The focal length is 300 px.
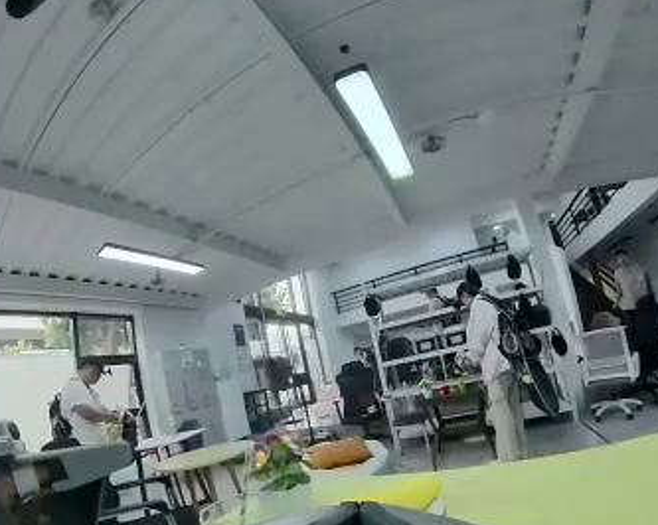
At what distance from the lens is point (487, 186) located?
11.916 ft

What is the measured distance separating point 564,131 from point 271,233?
3.497 metres

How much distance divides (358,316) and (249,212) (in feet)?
8.136

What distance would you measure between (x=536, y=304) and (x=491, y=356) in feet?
4.450

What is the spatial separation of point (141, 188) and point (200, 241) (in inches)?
36.50

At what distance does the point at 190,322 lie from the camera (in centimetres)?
502.9

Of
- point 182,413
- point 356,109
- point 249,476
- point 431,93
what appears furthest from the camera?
point 182,413

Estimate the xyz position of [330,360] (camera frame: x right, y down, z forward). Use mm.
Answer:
(18, 1595, 4739)

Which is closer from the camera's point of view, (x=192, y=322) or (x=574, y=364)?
(x=574, y=364)

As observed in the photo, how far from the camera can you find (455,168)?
3281mm

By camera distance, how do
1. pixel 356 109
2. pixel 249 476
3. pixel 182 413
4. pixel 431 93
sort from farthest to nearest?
pixel 182 413 > pixel 431 93 > pixel 356 109 > pixel 249 476

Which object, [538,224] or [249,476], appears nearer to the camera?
[249,476]

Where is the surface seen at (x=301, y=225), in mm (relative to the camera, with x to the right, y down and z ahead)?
(-353, -471, 3961)

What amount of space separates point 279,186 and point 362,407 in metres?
2.706

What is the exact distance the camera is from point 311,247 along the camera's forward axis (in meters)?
4.610

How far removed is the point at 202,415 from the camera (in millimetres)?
3986

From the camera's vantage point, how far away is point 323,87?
1.946 metres

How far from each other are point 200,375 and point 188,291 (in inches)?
57.43

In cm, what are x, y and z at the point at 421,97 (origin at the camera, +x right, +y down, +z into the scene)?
(69.4, -134.5, 232.9)

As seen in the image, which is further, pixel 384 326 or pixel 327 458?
pixel 384 326

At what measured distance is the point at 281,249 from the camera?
14.756ft

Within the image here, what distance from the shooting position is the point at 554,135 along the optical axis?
8.936 ft

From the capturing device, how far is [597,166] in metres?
3.032
